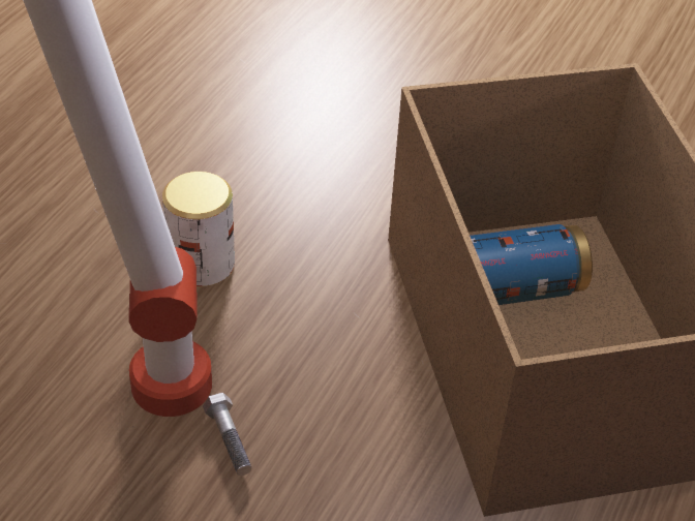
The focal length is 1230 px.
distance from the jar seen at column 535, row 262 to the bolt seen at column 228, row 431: 0.37 m
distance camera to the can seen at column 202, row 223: 1.28 m
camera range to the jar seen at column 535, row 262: 1.30 m
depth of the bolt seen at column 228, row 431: 1.19 m
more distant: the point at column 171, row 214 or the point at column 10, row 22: The point at column 10, row 22
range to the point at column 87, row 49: 0.93 m
